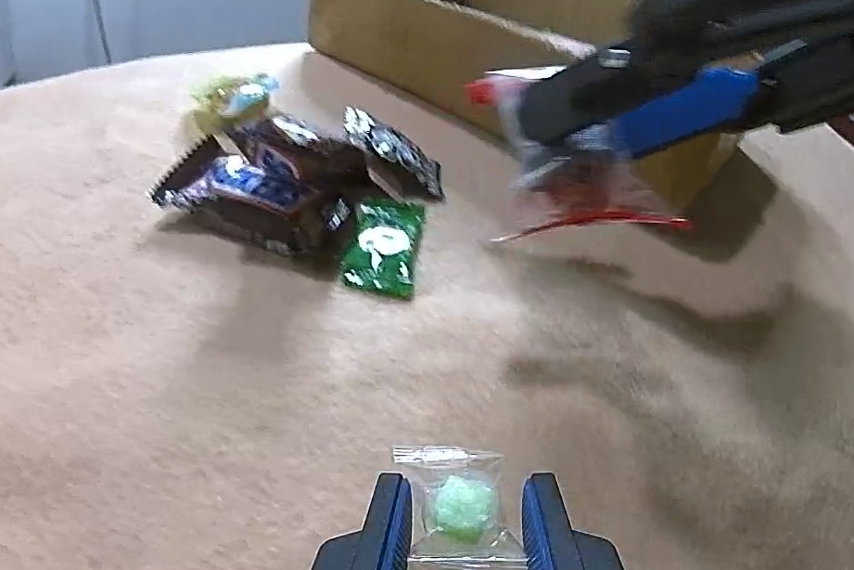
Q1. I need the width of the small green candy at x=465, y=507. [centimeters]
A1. about 1.3 centimeters

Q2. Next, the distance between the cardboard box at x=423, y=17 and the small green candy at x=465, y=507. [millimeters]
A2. about 236 millimeters

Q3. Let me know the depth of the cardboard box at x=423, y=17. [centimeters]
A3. about 24.8 centimeters

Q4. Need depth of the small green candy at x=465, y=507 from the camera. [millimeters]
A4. about 116 millimeters

